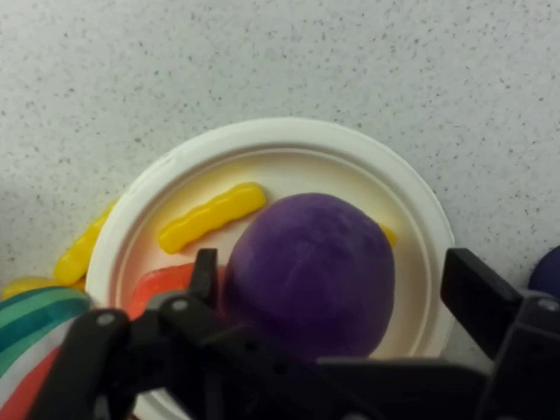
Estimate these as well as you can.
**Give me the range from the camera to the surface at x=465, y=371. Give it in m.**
About 0.097 m from the camera.

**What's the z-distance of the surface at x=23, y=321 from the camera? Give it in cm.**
Roughly 15.7 cm from the viewpoint.

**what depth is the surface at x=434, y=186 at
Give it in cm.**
About 21.8 cm from the camera.

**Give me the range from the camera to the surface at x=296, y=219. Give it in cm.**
That's 13.8 cm.

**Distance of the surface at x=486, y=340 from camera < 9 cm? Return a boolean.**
false

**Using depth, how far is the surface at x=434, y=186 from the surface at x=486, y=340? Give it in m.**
Somewhere around 0.096 m.

